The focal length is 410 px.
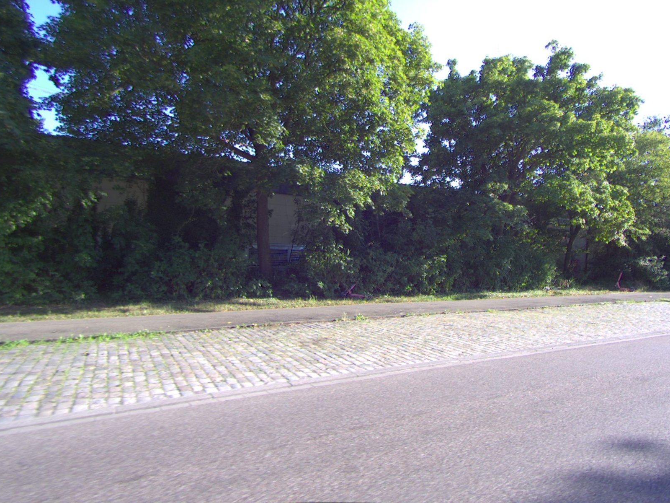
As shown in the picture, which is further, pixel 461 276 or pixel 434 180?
pixel 434 180

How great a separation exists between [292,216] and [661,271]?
76.7 feet

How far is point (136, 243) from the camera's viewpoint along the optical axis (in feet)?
44.9

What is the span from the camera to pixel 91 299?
1185 centimetres

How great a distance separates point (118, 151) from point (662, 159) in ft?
97.4

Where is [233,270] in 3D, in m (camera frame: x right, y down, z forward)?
(-3.55, 0.64, 14.38)

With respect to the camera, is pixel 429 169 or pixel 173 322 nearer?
pixel 173 322

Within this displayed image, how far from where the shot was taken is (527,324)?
10282mm

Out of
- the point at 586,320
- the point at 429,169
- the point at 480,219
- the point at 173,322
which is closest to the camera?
the point at 173,322

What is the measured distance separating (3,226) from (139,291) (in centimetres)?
380

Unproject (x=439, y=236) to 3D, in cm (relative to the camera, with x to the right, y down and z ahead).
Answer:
(459, -62, 1806)

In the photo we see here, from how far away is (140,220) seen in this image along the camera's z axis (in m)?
13.9

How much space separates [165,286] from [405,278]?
9.72 metres

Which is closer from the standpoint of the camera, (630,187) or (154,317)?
(154,317)

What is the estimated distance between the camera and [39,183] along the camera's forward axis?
1100cm

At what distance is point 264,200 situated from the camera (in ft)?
53.5

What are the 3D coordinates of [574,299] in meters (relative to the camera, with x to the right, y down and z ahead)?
(9.58, 1.84, 16.49)

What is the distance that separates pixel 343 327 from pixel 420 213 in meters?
13.8

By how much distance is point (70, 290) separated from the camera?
11.3m

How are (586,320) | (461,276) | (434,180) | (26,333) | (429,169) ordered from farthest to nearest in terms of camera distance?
(434,180) → (429,169) → (461,276) → (586,320) → (26,333)

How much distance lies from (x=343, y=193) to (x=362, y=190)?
0.84 m

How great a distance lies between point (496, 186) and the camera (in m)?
18.1

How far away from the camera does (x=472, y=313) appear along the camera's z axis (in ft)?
39.5
